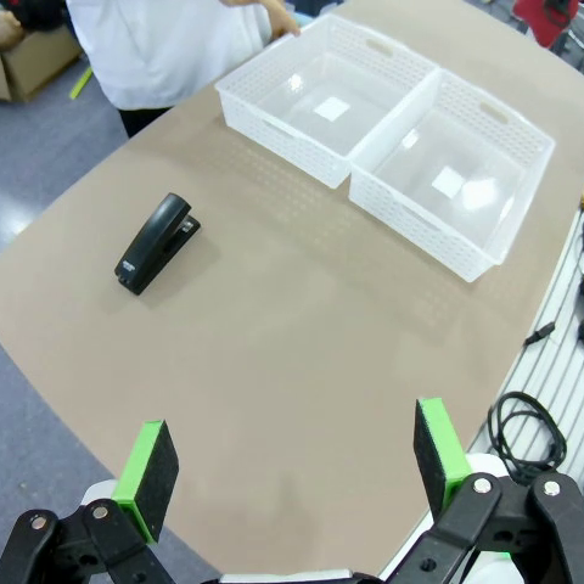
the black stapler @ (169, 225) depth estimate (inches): 19.1
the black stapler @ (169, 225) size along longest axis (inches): 4.6
